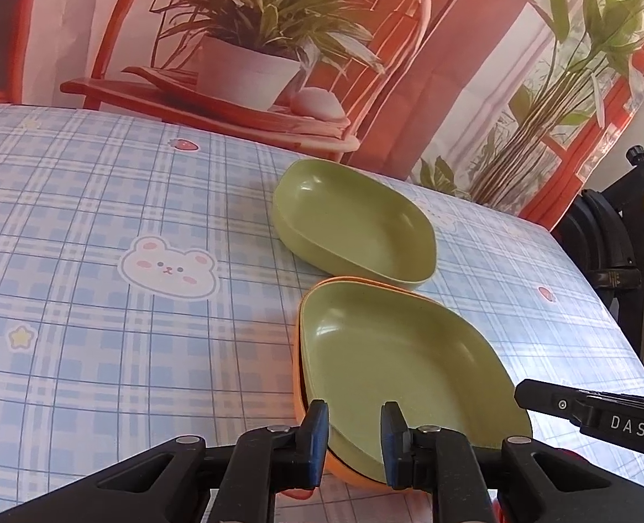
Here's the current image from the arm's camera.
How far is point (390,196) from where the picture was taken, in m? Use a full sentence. Point (390,196) has a depth from the camera of 0.402 m.
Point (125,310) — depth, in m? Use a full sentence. Point (125,310) lies at roughly 0.224 m from the camera.
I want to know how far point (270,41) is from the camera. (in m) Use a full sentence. Seen from the camera, point (270,41) lies at a depth of 0.491 m.
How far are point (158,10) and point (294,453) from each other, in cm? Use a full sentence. The estimated distance from point (294,453) to point (158,10) is 54.1 cm.
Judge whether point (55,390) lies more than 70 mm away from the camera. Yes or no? yes
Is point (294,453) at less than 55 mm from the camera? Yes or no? no
